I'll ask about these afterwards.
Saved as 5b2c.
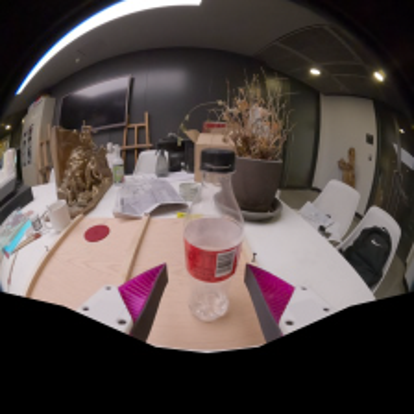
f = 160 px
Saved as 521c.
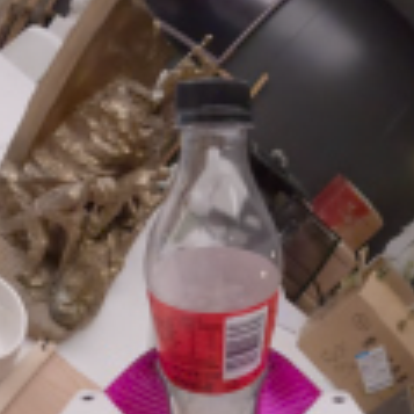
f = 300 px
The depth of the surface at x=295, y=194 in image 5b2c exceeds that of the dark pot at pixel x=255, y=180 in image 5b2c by 261.4 centimeters.
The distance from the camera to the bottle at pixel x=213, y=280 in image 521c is 8.6 centimeters.
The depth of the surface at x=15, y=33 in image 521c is 186.3 centimeters.
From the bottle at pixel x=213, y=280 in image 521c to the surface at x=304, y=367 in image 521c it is 70.3 centimeters.
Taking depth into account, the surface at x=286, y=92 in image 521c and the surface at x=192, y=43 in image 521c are 76.8 centimeters apart.
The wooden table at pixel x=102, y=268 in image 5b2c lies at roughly 28.0 centimeters from the camera.
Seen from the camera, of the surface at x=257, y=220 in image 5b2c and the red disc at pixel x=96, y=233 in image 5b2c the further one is the surface at x=257, y=220 in image 5b2c.
